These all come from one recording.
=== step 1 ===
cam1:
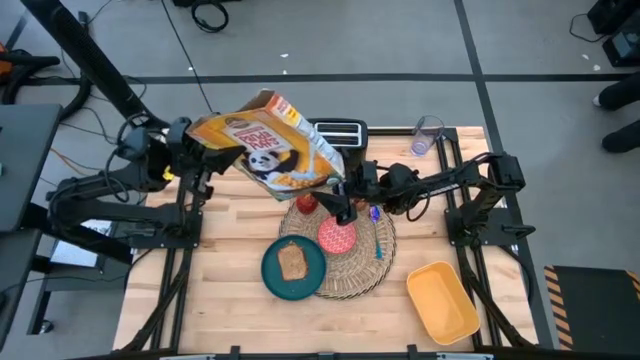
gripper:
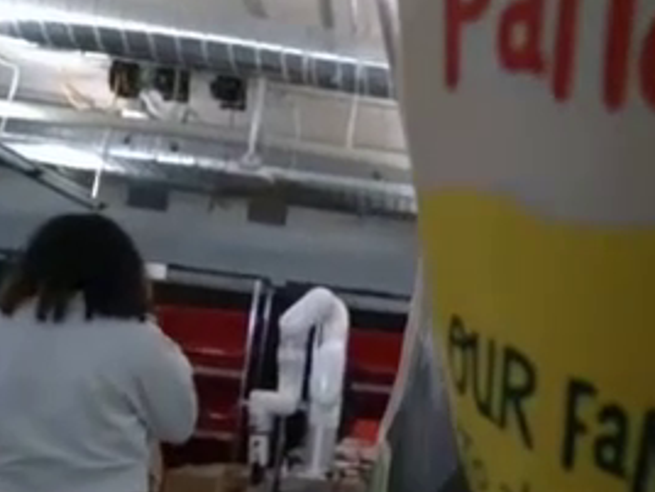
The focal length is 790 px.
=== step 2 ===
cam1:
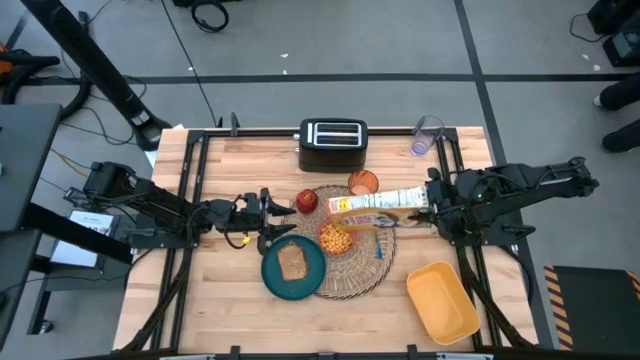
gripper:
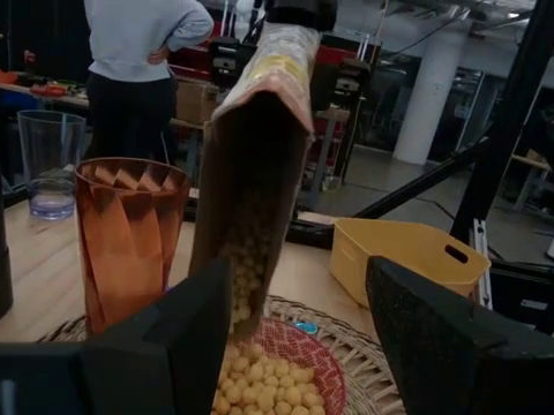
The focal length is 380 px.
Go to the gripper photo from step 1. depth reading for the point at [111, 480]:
2.09 m
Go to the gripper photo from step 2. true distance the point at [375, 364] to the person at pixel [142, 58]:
1.91 m
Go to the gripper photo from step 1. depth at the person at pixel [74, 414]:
2.07 m
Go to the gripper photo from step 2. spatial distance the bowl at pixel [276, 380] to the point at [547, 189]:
5.73 m
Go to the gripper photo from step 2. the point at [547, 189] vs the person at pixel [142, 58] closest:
the person at pixel [142, 58]
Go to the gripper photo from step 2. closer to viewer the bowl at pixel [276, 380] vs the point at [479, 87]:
the bowl at pixel [276, 380]
